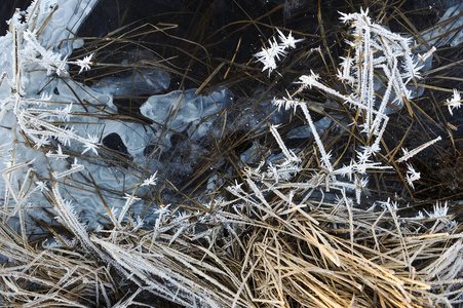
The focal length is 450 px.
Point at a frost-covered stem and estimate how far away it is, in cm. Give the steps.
Location: (317, 139)
Edge pixels: (302, 104), (332, 172)
Span in the image = sqrt((332 - 302)**2 + (172 - 104)**2) = 74 px
Real span ~ 7.3 cm
Depth = focal length * real span / span in the image = 450 * 7.3 / 74 = 44.4 cm
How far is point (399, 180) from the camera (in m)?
0.46
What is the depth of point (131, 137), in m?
0.47
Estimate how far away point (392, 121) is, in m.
0.46
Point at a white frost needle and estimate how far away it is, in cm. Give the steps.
Location: (417, 150)
Edge pixels: (395, 161), (441, 138)
Span in the image = sqrt((441 - 395)**2 + (161 - 138)**2) = 51 px
Real span ~ 5.1 cm
Depth = focal length * real span / span in the image = 450 * 5.1 / 51 = 45.0 cm
